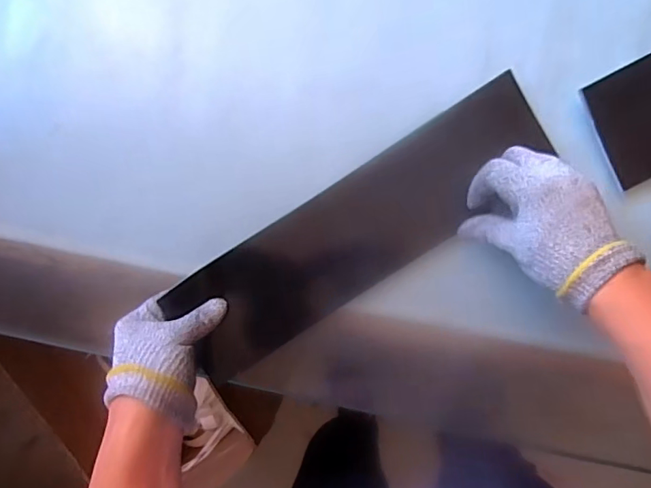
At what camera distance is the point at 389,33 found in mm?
471

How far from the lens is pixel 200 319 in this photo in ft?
1.320

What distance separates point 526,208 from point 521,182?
19mm

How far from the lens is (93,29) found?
0.477 m

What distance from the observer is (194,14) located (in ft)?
1.551

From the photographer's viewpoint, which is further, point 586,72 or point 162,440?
point 586,72

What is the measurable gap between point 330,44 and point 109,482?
0.402m

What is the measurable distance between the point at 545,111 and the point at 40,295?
0.570 m

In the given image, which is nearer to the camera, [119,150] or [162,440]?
[162,440]

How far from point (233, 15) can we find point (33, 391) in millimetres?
713

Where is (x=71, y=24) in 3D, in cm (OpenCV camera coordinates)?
(-22.9, -19.4, 47.8)

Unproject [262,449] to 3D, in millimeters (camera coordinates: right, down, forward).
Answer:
(-170, 560, 1291)

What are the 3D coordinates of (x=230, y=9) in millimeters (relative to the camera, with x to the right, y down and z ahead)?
(-85, -205, 473)

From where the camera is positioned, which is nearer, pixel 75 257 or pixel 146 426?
pixel 146 426

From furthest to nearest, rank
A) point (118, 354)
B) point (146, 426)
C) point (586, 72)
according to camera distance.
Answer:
1. point (586, 72)
2. point (118, 354)
3. point (146, 426)

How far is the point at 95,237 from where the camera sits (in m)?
0.458

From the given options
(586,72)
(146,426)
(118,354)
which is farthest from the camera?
(586,72)

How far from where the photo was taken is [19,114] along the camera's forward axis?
1.544 feet

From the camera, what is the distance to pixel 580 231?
35.4cm

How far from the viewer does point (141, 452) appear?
333 mm

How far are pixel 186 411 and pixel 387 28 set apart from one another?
1.218 ft

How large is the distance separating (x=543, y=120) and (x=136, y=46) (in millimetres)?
366

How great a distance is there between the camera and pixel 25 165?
0.466 m
